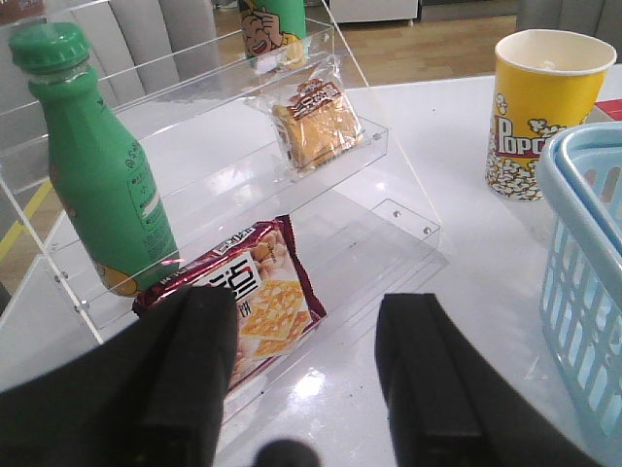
Query: How long does the green bottle at (100, 172) measure from end to end? Roughly is fine.
Result: 19 cm
